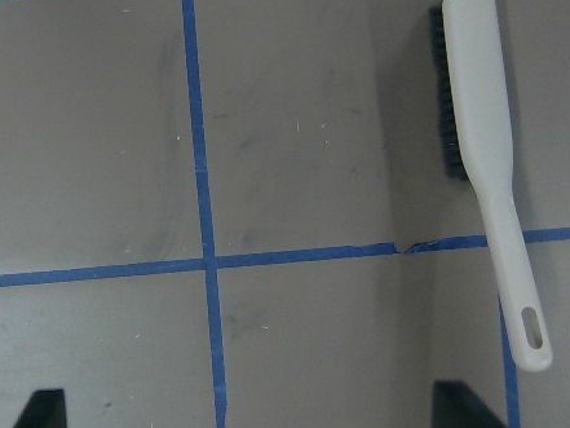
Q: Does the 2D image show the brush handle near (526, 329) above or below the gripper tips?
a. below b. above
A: b
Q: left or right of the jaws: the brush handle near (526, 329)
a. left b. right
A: b
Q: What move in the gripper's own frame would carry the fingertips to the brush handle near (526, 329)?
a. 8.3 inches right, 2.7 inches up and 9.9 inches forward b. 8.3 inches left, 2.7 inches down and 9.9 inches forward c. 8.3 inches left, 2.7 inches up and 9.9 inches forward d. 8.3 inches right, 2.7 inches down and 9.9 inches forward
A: d
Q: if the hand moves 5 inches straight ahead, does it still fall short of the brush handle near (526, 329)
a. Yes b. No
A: a
